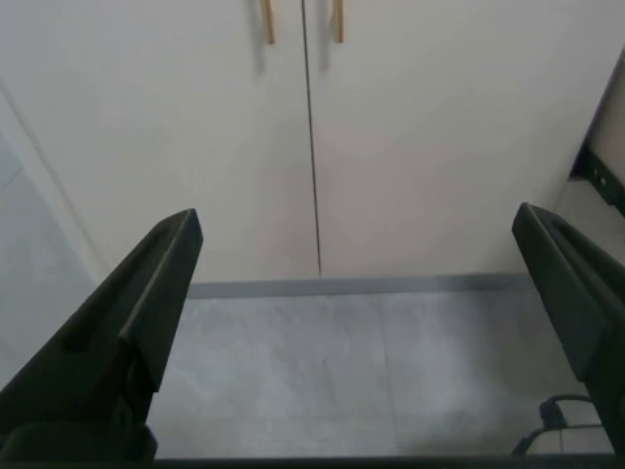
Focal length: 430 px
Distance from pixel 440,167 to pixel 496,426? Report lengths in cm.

around 47.7cm

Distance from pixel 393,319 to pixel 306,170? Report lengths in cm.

around 42.7cm

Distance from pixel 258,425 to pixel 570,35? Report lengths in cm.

around 78.5cm

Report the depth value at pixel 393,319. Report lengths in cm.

around 92.7cm

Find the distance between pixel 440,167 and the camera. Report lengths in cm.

around 67.7cm

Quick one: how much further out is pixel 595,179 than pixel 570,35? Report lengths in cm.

around 10.6cm

